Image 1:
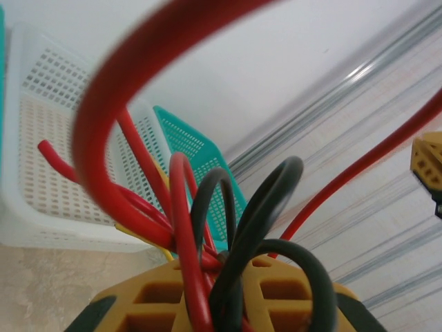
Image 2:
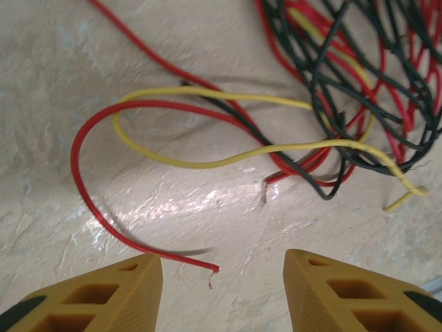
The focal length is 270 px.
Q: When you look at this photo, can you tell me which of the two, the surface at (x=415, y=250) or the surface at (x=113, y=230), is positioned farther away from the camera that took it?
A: That's the surface at (x=415, y=250).
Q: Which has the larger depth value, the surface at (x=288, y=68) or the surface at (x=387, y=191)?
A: The surface at (x=387, y=191) sits farther back.
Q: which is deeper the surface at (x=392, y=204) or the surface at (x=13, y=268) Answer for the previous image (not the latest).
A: The surface at (x=392, y=204), I'd say.
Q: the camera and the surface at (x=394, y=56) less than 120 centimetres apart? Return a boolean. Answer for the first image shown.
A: True
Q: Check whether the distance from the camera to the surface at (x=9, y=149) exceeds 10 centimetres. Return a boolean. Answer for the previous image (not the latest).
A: True
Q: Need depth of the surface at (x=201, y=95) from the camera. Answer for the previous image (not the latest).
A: It's 73.6 centimetres away.
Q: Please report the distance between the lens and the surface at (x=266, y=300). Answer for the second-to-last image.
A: It's roughly 6.1 centimetres from the lens.
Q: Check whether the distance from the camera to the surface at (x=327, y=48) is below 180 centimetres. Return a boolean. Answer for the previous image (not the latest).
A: True
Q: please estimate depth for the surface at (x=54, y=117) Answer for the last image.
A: It's roughly 12.1 centimetres from the lens.
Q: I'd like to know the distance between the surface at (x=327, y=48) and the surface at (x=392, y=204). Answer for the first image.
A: ~48.3 centimetres
